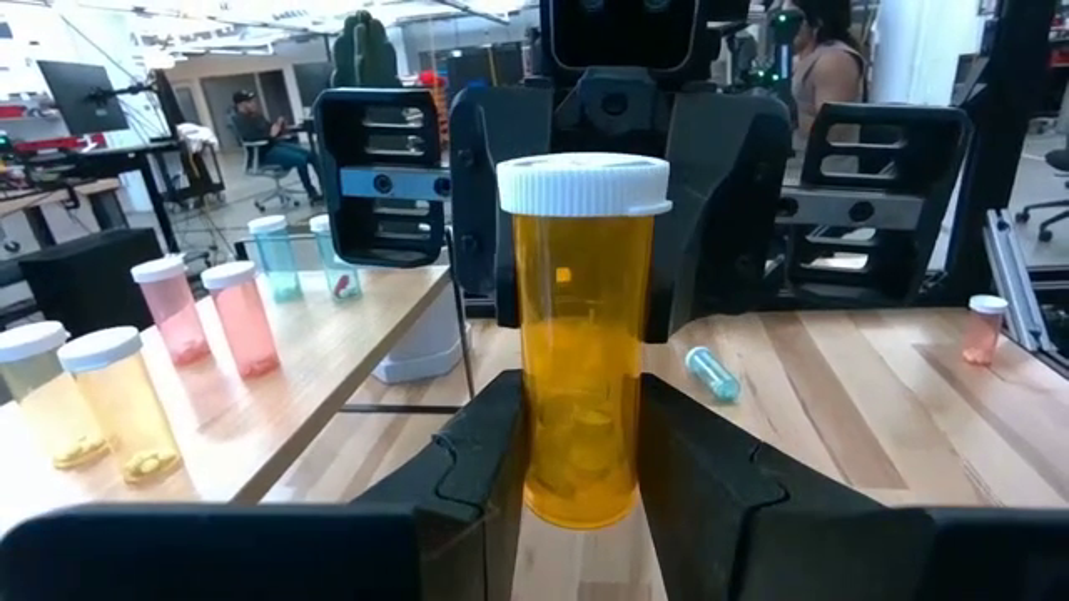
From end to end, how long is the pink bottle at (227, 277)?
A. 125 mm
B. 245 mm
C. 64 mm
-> C
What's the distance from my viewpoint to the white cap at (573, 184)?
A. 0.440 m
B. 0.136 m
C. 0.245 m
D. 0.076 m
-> D
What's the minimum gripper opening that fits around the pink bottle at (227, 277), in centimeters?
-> 2.2 cm.
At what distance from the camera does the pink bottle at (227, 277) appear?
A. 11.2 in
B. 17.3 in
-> A
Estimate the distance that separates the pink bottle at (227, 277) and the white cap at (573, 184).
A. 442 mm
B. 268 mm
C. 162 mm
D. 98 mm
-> B
